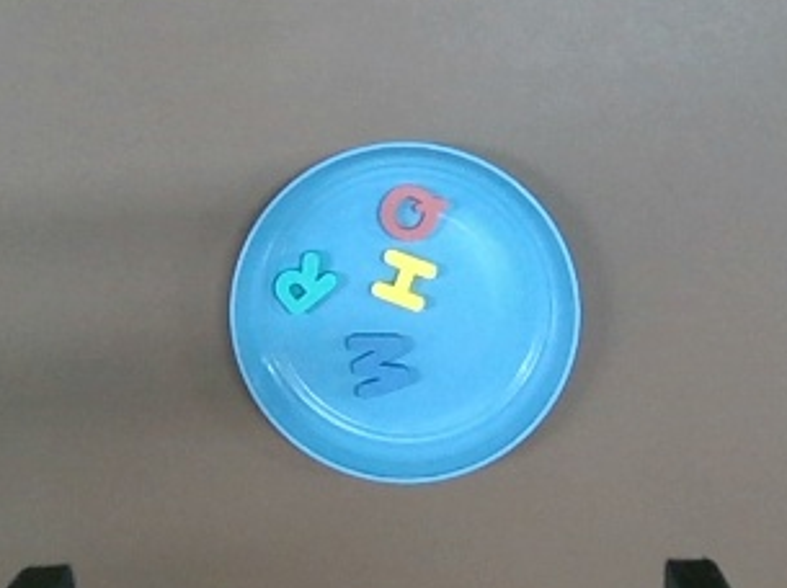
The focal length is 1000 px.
**Is the width of the blue plate at (408, 310) above 18 inches?**
no

